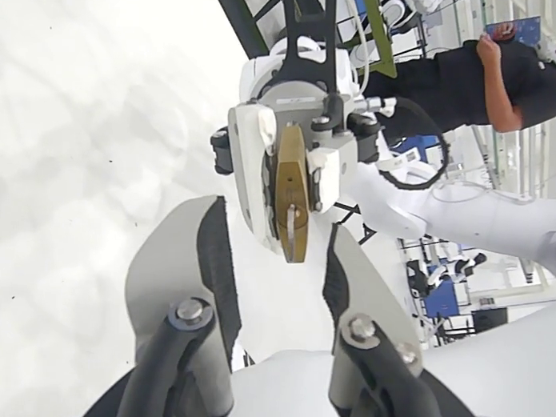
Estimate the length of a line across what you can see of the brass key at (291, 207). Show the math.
Real size ≈ 5.4 cm
Edge pixels: (287, 126), (294, 262)
Size in pixels = √((294 − 287)² + (262 − 126)²) = 136 px
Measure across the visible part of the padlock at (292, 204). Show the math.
Real size ≈ 5.5 cm
Edge pixels: (292, 125), (292, 262)
Size in pixels = 262 − 125 = 137 px
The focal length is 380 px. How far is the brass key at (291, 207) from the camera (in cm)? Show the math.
Distance from the camera = focal length × real size ÷ size in pixels = 380 × 5.4 ÷ 136 = 15.1 cm
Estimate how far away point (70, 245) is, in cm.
28.9
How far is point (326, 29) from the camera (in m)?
0.247
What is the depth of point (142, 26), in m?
0.413
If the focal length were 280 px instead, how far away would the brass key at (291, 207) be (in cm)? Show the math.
Distance from the camera = focal length × real size ÷ size in pixels = 280 × 5.4 ÷ 136 = 11.1 cm
